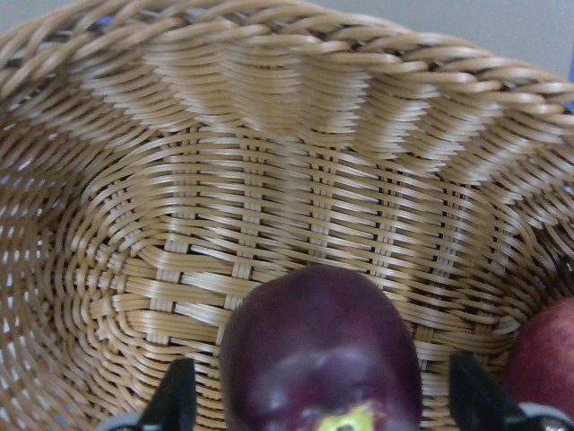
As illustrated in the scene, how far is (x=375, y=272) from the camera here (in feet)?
0.663

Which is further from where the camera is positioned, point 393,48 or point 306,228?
point 306,228

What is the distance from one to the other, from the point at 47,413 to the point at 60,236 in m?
0.081

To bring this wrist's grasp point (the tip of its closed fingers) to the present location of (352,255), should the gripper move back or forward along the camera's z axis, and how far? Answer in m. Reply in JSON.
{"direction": "forward", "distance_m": 0.040}

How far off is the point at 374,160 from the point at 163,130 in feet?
0.322

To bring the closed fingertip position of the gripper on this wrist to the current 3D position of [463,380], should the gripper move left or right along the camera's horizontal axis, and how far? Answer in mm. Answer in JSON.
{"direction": "right", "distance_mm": 44}

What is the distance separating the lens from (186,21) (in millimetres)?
131

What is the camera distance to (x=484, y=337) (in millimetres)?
207

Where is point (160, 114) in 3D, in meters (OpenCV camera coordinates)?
(-0.054, -0.043, 0.177)

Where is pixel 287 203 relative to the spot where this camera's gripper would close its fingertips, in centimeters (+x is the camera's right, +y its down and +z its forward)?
(-1.2, -6.3, 3.6)

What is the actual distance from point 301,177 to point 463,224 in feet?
0.270

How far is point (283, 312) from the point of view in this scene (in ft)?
0.478

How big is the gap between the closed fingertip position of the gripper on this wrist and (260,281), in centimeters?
5.3

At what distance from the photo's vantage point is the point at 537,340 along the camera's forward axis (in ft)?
0.578

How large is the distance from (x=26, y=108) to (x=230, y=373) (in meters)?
0.117

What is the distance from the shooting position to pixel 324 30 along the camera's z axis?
134mm

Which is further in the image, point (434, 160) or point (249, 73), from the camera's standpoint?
point (434, 160)

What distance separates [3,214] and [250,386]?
0.125 m

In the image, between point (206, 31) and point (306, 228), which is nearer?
point (206, 31)

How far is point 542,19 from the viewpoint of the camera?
0.678ft

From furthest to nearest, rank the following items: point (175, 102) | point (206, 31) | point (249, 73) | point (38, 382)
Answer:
point (38, 382) > point (175, 102) > point (249, 73) > point (206, 31)

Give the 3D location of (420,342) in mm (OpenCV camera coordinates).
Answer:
(65, 63, 206)

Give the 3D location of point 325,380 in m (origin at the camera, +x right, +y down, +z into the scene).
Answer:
(0.012, 0.052, 0.133)

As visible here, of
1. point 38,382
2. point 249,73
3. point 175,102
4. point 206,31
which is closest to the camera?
point 206,31

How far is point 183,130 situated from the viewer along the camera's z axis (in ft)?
0.629

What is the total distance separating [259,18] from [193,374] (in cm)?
11.9

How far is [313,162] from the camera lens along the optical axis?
195 mm
